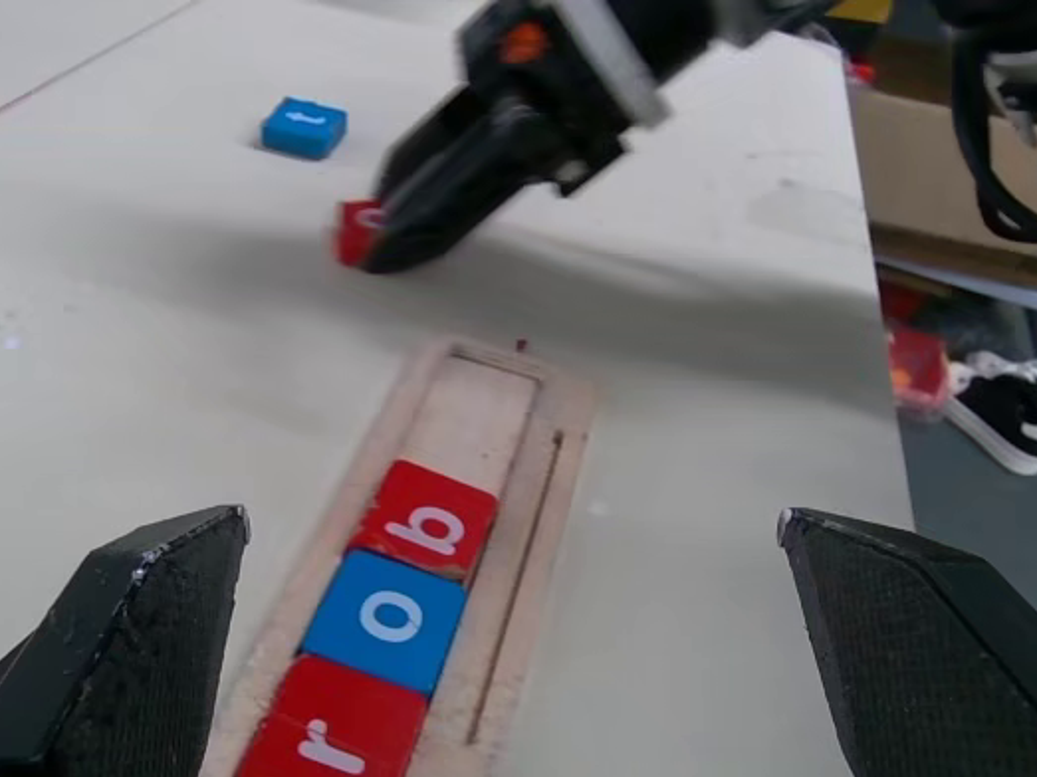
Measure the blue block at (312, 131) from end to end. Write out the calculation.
Actual size ≈ 3.3 cm
Edges: (264, 119), (341, 139)
Size in the image = √((341 - 264)² + (139 - 119)²) = 80 px
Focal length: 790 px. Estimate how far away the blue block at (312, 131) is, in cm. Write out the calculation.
Distance = focal length × actual size / size in the image = 790 × 3.3 / 80 = 32.6 cm
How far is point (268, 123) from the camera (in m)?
0.332
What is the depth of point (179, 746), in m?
0.079
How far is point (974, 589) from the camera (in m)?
0.072
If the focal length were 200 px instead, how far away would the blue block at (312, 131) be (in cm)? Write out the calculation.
Distance = focal length × actual size / size in the image = 200 × 3.3 / 80 = 8.2 cm
